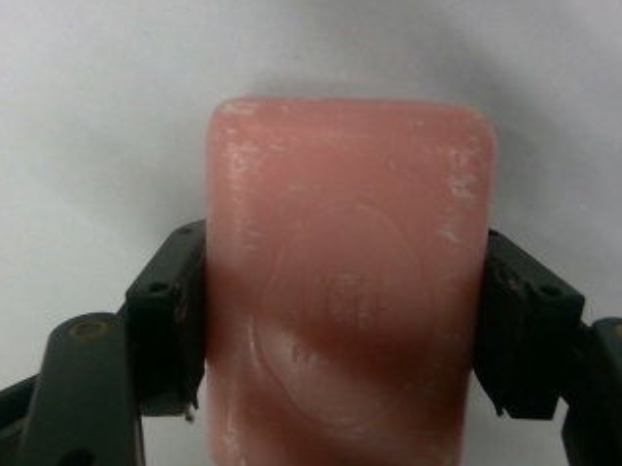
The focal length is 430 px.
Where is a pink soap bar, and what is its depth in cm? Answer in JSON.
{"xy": [351, 177], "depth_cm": 6.7}
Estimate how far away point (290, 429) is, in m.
0.073
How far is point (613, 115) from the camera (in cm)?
10.4
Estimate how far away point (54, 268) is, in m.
0.112
